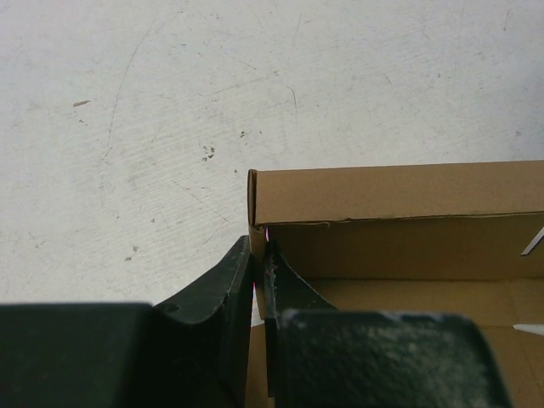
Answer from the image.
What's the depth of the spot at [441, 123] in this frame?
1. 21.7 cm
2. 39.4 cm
1.

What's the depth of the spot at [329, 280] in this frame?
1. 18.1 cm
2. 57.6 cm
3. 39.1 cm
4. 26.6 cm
1.

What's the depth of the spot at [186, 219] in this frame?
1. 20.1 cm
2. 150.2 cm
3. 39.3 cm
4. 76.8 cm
1.

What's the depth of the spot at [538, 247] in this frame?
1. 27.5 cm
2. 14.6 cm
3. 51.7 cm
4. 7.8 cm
2.

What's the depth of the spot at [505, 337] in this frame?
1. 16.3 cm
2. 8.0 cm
1.

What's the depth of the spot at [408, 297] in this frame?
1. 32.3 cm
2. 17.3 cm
2.

